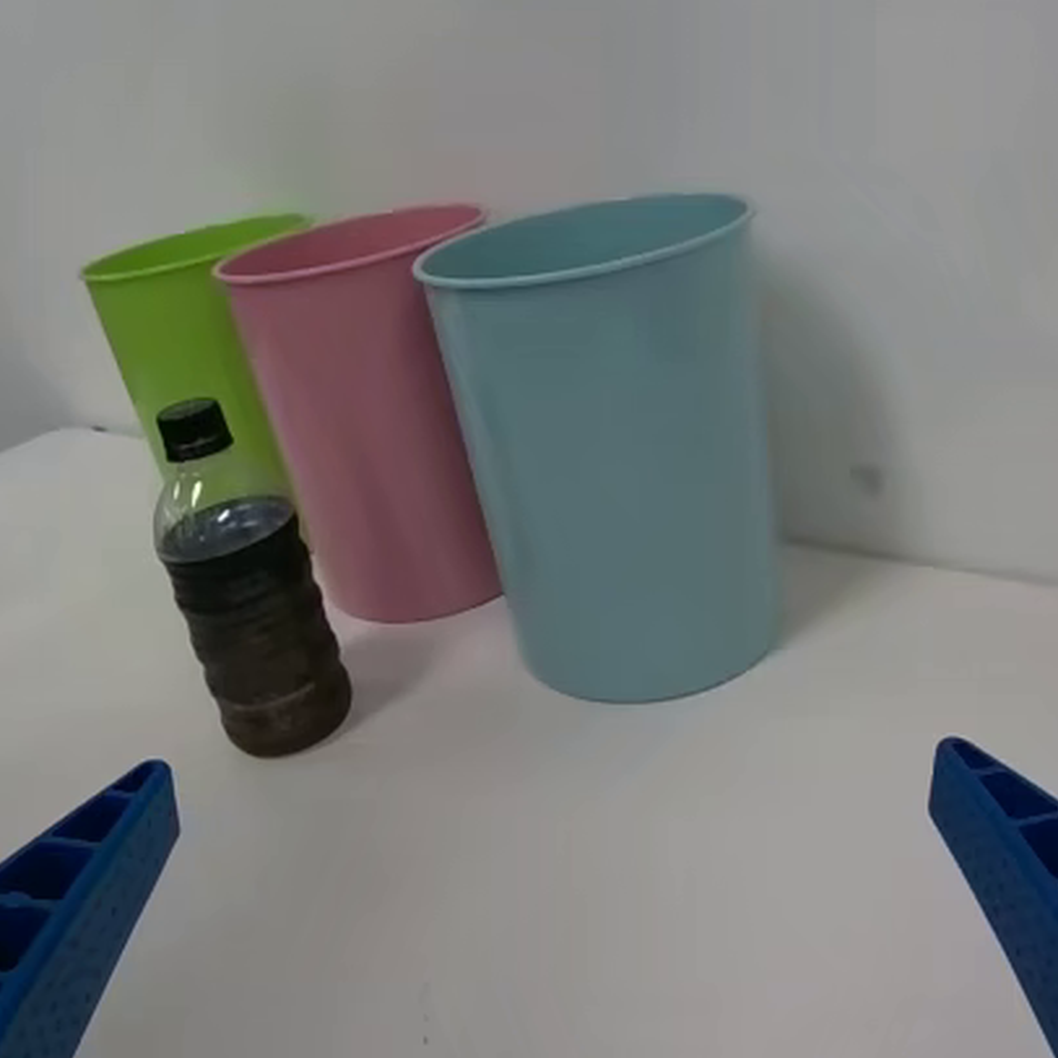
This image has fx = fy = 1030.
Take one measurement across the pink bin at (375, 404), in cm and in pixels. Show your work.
Physical span ≈ 26.2 cm
Edges: (351, 218), (367, 621)
Apparent span = sqrt((367 - 351)^2 + (621 - 218)^2) = 403 px
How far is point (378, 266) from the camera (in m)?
0.534
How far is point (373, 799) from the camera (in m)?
0.483
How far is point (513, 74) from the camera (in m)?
0.597
